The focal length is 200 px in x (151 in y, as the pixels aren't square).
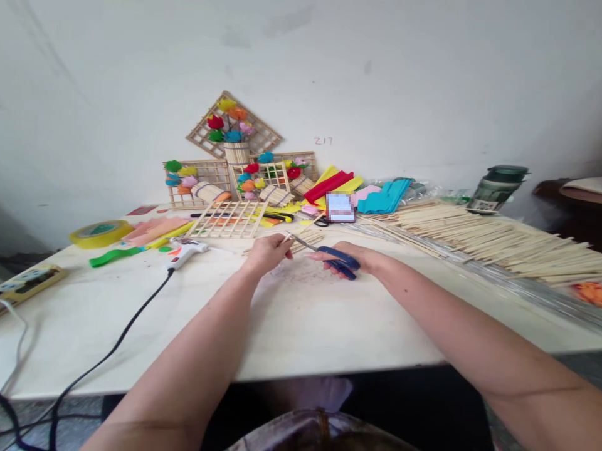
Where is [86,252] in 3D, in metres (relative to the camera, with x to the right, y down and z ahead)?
(-0.528, 0.087, 0.475)

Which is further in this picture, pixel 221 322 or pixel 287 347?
pixel 287 347

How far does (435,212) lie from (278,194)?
462mm

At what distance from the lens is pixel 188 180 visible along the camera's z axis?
0.63 meters

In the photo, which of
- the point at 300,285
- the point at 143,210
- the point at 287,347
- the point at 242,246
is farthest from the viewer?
the point at 143,210

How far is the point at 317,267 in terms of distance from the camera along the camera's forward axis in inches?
15.55

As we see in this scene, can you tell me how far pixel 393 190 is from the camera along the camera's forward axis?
2.176ft

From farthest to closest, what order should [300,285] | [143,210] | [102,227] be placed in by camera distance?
1. [143,210]
2. [102,227]
3. [300,285]

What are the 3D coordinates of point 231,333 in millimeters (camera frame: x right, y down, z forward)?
(-79, 165, 226)

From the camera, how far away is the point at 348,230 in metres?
0.53

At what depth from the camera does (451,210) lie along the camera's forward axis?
558 mm

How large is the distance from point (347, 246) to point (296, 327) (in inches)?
6.77

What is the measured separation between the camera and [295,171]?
66.1cm

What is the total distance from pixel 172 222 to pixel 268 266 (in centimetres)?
44.7

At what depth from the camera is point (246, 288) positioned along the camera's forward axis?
27.5 centimetres

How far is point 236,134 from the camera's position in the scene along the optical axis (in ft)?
1.93

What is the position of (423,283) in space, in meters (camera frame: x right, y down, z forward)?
(0.157, 0.098, 0.254)

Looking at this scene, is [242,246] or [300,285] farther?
[242,246]

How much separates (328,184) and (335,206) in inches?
4.58

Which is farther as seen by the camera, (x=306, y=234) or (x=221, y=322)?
(x=306, y=234)

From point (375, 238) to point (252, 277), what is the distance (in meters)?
0.33

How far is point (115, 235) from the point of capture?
20.03 inches

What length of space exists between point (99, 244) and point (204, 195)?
31.8cm
